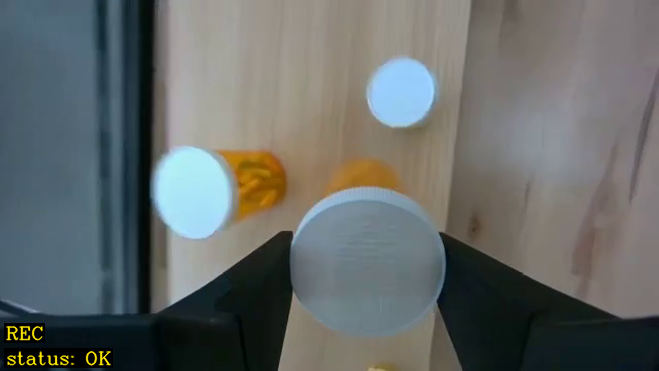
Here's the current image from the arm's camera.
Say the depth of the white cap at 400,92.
12.8 cm
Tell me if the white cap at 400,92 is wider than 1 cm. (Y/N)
Y
